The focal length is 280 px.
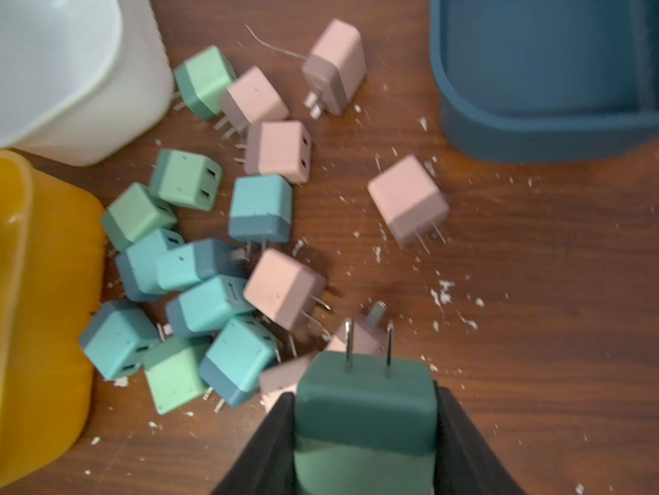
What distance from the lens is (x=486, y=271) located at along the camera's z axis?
0.194 meters

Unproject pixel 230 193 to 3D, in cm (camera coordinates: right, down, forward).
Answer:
(-9.2, -4.8, 27.3)

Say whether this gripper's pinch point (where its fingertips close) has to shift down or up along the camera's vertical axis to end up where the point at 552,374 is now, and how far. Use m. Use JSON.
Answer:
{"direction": "down", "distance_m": 0.027}

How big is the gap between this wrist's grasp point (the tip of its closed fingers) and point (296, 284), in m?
0.118

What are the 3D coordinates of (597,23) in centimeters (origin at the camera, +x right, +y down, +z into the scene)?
(20.9, -16.3, 19.8)

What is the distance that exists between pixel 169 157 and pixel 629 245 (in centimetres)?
36.4

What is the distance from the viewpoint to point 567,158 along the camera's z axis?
0.175 meters

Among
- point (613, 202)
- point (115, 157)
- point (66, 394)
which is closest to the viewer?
point (613, 202)

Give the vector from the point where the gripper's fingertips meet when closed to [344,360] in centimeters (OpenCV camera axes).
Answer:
(-0.3, -1.5, 0.0)

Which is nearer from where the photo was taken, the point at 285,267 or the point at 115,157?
the point at 285,267

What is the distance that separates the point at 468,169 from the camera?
212mm

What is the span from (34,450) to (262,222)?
230 millimetres

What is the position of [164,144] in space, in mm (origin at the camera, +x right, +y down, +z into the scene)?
(-170, -100, 304)

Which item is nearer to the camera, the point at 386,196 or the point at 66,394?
the point at 386,196

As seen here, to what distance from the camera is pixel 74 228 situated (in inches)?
10.31

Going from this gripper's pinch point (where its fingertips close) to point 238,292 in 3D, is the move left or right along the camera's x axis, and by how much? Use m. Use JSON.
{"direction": "left", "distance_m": 0.078}

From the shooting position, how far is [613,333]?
0.540 feet

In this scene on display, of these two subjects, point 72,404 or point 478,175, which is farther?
point 72,404

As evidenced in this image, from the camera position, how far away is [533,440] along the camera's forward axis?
0.166m

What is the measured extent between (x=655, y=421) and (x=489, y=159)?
0.601 ft

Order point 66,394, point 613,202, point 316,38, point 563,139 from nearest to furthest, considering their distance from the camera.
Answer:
point 563,139
point 613,202
point 66,394
point 316,38

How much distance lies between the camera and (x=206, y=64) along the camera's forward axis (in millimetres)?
267

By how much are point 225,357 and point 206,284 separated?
0.171 feet

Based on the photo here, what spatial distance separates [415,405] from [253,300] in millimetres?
159

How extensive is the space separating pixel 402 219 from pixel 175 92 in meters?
0.275

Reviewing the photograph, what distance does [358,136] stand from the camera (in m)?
0.246

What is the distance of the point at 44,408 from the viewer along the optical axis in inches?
9.04
